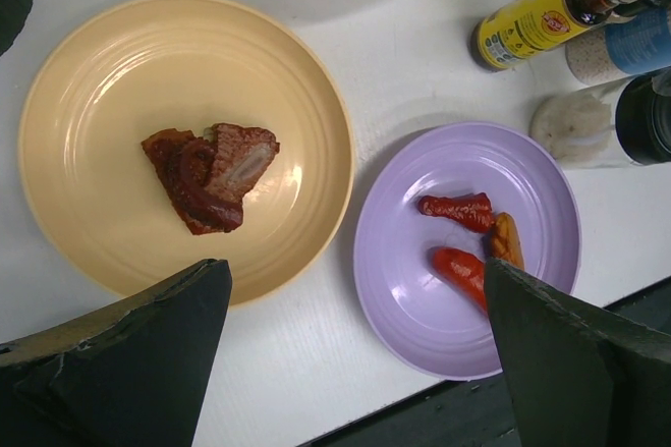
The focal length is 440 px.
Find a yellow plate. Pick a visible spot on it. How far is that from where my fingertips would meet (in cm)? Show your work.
Where the fingertips would meet: pixel (354, 270), depth ≈ 14.9 cm
Yellow plate: pixel (183, 62), depth ≈ 28.9 cm
Ahead = object depth - fingertip depth = 28.9 - 14.9 = 14.0 cm
Right of the fingertips ≈ -11.4 cm
Down from the fingertips ≈ -11.9 cm
Distance = √(ahead² + right² + down²) = √(14.0² + (-11.4)² + (-11.9)²) = 21.6 cm
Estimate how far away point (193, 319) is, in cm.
11.9
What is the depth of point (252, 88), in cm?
30.5
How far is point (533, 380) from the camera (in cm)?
10.7
